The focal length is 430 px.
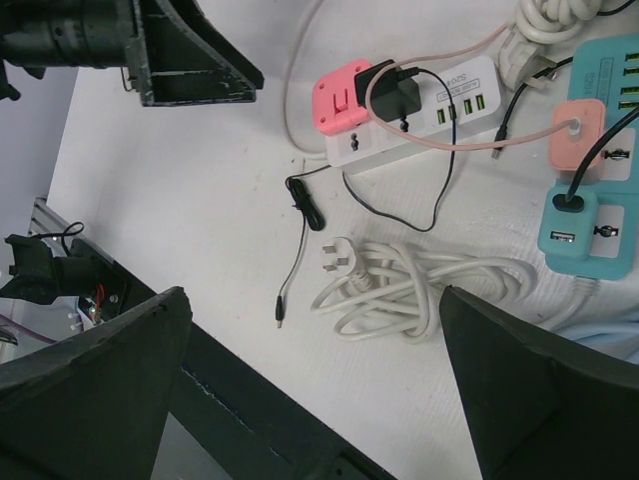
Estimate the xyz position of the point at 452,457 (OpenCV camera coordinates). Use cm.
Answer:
(10.8, 17.6, 34.5)

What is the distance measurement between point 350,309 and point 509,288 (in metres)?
0.15

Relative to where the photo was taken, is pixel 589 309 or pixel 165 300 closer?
pixel 165 300

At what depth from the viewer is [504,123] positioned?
1.095 feet

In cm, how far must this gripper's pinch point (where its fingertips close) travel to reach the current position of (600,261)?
21.6

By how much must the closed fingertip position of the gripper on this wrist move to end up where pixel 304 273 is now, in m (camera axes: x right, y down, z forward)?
(-0.015, 0.016, 0.301)

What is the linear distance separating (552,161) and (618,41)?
0.330 feet

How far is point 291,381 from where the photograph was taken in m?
0.45

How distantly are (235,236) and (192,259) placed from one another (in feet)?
0.27

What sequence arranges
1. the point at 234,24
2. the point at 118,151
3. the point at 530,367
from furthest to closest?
the point at 118,151
the point at 234,24
the point at 530,367

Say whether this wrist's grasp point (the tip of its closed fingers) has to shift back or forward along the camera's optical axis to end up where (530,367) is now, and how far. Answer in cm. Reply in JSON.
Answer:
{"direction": "back", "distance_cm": 6.1}

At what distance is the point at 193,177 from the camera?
574 millimetres

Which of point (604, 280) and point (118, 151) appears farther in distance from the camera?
point (118, 151)

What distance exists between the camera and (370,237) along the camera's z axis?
406 millimetres

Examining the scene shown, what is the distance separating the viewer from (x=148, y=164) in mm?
642

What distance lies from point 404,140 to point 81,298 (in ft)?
2.04

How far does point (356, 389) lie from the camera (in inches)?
15.82

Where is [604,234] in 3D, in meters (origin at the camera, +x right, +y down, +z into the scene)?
(0.182, -0.003, 0.273)

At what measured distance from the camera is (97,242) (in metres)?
0.71

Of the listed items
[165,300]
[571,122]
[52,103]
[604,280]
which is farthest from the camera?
[52,103]

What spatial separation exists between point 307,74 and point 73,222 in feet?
1.79

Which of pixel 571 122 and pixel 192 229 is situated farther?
pixel 192 229

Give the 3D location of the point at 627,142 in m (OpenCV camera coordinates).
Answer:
(0.194, -0.061, 0.269)

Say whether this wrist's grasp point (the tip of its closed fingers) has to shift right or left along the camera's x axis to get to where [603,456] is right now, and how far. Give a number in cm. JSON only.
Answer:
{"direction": "right", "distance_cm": 4.5}

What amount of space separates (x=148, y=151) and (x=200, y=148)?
125 millimetres

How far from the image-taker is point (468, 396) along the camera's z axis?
0.12 meters

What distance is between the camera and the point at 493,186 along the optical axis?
344 mm
